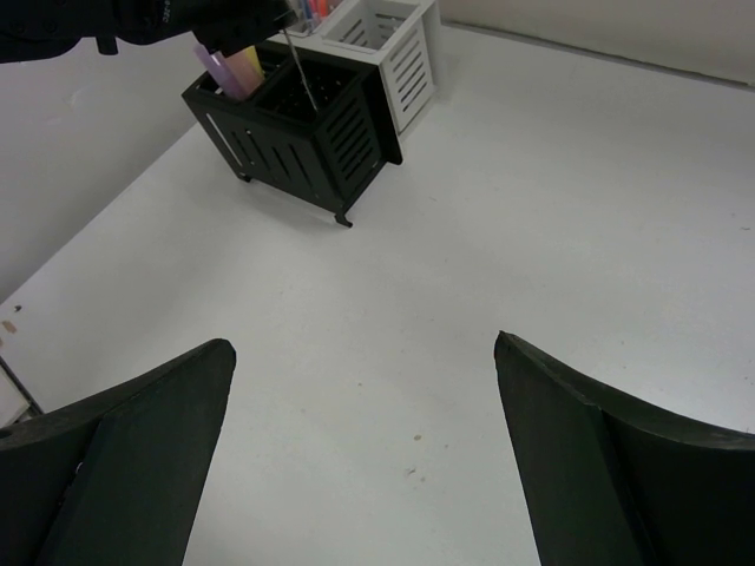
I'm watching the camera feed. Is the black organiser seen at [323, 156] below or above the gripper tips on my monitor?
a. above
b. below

a. above

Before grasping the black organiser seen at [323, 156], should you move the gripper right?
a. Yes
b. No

b. No

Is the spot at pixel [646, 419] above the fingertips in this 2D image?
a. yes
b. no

b. no

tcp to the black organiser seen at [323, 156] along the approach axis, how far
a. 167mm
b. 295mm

b. 295mm

